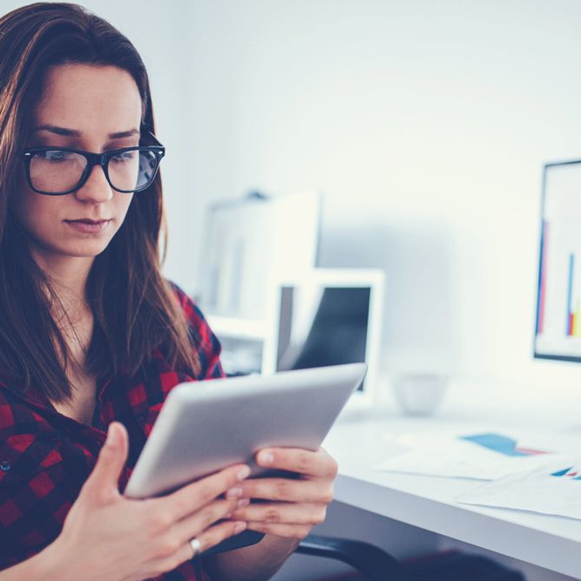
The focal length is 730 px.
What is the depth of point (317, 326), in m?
1.54
